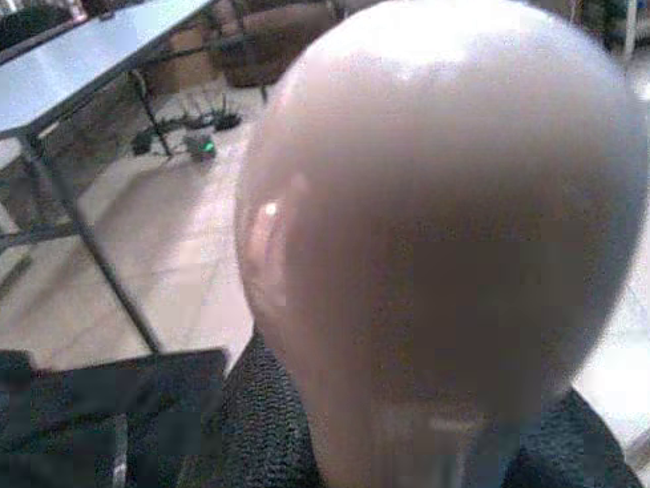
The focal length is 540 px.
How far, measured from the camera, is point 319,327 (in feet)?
0.200

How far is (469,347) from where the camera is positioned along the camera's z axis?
2.35 inches

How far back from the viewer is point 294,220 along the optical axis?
6.0cm

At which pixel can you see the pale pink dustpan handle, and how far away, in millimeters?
(433, 225), 56 millimeters

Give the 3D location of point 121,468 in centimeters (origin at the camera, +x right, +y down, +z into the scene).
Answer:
(-25.6, 28.3, 67.2)

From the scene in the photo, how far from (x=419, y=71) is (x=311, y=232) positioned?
0.020 metres

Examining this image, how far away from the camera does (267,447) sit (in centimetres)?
6.0

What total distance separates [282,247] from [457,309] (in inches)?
0.81

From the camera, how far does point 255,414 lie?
0.062 meters

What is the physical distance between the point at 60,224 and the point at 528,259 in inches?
42.73

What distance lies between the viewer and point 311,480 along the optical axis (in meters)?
0.059

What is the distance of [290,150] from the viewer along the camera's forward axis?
60 mm

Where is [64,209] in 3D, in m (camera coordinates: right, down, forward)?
(-0.470, -0.061, 0.982)

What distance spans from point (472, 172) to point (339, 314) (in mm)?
21

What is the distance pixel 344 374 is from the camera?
0.199 feet
